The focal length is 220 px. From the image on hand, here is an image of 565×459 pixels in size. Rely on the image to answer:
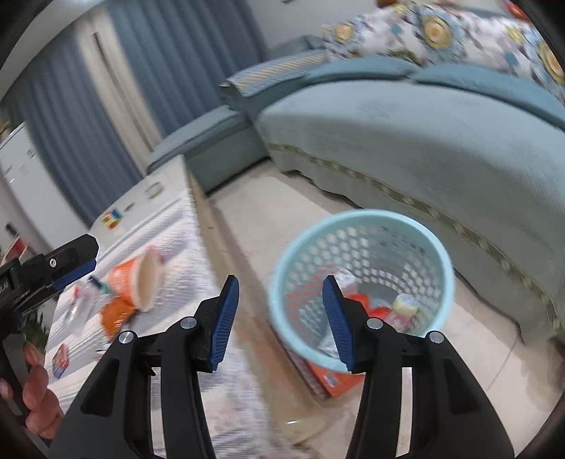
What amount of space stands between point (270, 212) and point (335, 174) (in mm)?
393

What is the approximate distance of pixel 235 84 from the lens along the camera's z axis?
3.212 ft

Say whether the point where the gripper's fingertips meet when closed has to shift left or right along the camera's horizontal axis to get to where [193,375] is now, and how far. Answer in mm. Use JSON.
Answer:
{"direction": "left", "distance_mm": 29}

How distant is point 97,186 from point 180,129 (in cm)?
115.5

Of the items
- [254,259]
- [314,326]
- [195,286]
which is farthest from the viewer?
[254,259]

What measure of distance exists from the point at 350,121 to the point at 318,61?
912mm

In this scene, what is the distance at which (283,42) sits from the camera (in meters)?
1.61

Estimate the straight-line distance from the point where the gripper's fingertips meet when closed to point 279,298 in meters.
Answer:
0.20

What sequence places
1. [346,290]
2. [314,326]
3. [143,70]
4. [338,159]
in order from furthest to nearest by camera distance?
1. [143,70]
2. [338,159]
3. [346,290]
4. [314,326]

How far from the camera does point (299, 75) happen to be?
41.55 inches

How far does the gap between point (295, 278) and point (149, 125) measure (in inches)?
91.30

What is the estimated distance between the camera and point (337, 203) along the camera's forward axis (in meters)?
0.94

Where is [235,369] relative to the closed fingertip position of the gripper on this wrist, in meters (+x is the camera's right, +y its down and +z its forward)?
(-0.049, 0.105, 0.053)

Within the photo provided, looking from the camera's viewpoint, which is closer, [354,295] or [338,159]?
[354,295]

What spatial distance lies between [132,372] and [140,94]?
2.52 metres

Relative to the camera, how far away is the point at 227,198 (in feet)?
4.36

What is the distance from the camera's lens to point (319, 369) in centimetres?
42.0

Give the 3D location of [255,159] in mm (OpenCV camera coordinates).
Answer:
(-186, -484, 1453)

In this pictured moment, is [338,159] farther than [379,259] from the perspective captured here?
Yes

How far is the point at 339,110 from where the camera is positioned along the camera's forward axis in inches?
23.96

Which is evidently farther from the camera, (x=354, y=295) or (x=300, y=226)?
(x=300, y=226)

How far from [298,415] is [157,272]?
393 millimetres

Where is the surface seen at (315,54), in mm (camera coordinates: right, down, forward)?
(217, -1148, 1075)

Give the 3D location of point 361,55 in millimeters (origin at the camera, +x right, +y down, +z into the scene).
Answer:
(418, -911, 817)

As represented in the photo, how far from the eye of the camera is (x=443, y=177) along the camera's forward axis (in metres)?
0.39

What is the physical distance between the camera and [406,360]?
63 mm

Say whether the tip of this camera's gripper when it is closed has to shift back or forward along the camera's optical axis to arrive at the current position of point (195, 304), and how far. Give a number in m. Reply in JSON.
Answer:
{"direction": "forward", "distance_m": 0.132}
